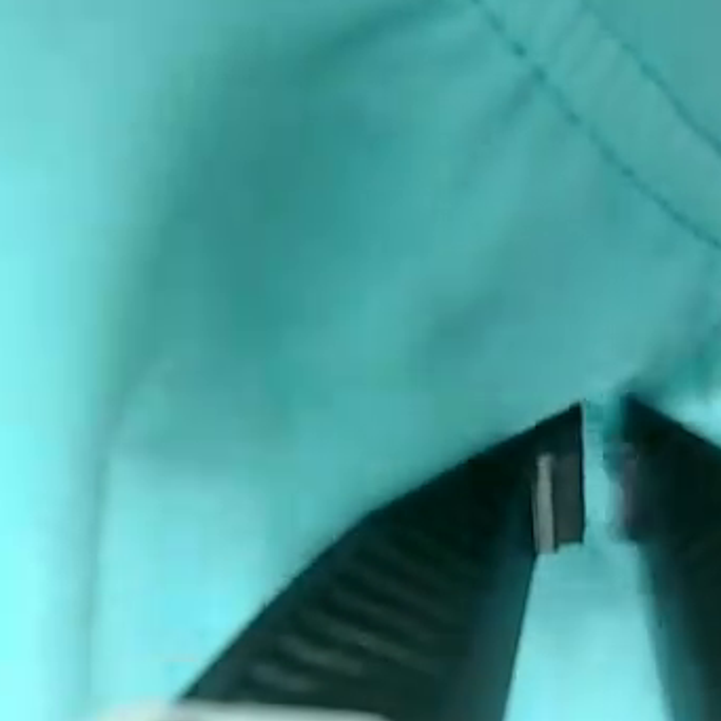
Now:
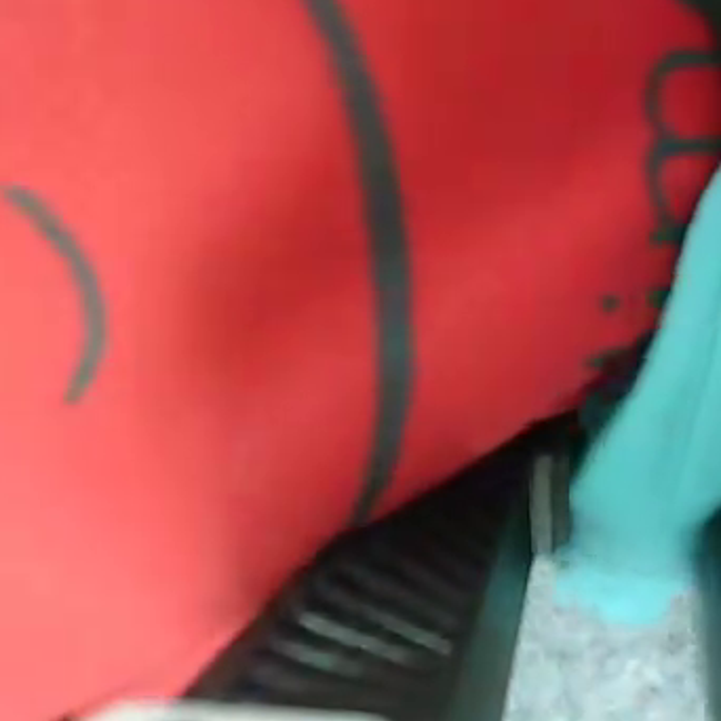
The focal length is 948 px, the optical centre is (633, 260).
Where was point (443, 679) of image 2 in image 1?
on the gripper
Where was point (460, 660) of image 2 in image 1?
on the gripper
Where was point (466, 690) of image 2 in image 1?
on the gripper
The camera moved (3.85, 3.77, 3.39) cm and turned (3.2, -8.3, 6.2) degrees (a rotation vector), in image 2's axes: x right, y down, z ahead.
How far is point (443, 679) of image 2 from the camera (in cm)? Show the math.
Same point in image 1: it moves with the camera, so can't triangulate
Depth by eye ≈ 8.2 cm
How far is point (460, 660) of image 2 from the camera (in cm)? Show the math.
Same point in image 1: it moves with the camera, so can't triangulate
Depth by eye ≈ 8.4 cm
